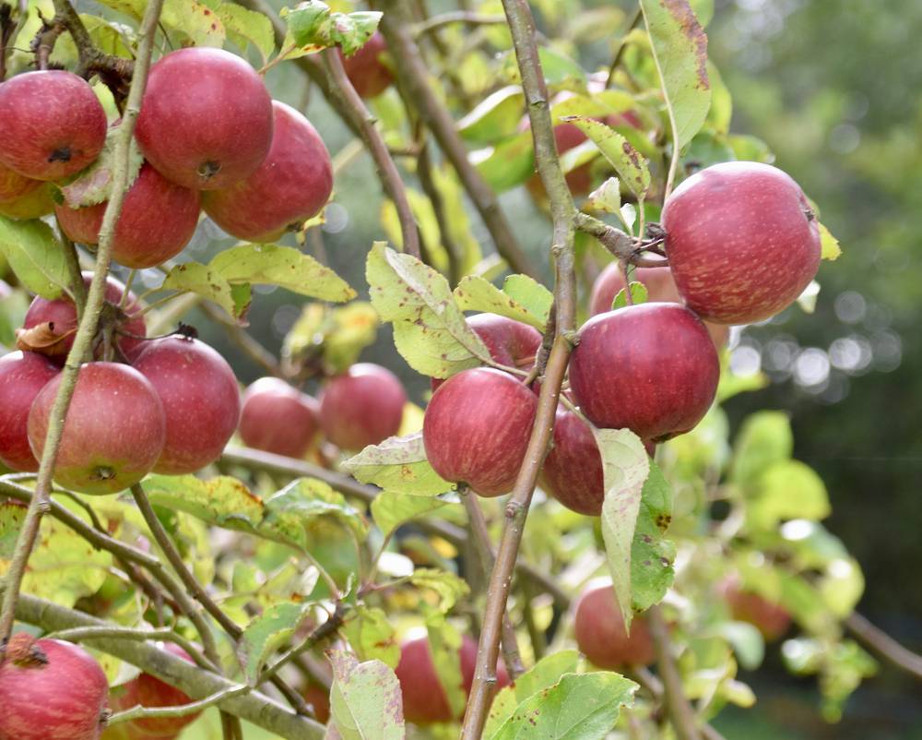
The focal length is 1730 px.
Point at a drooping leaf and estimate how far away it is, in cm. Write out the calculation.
Location: (397, 466)
Endpoints: (349, 458), (452, 483)
Size in the image = sqrt((452 - 349)^2 + (483 - 458)^2) = 106 px
Actual size: about 4.8 cm
Distance = focal length * actual size / size in the image = 1730 * 4.8 / 106 = 78.3 cm
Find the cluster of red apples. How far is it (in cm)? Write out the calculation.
Location: (639, 342)
Endpoints: (454, 481), (805, 201)
Size in the image = sqrt((805 - 454)^2 + (481 - 201)^2) = 449 px
Actual size: about 19.2 cm
Distance = focal length * actual size / size in the image = 1730 * 19.2 / 449 = 74.0 cm
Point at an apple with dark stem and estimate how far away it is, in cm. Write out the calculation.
Location: (741, 241)
Endpoints: (730, 161), (752, 322)
Size in the image = sqrt((752 - 730)^2 + (322 - 161)^2) = 162 px
Actual size: about 7.0 cm
Distance = focal length * actual size / size in the image = 1730 * 7.0 / 162 = 74.8 cm
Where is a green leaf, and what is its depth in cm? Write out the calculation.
Location: (620, 505)
Endpoints: (620, 429), (628, 626)
Size in the image = sqrt((628 - 620)^2 + (626 - 429)^2) = 197 px
Actual size: about 7.9 cm
Distance = focal length * actual size / size in the image = 1730 * 7.9 / 197 = 69.4 cm
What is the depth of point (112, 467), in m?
0.75
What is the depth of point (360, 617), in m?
0.93
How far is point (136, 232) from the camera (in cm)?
78.1
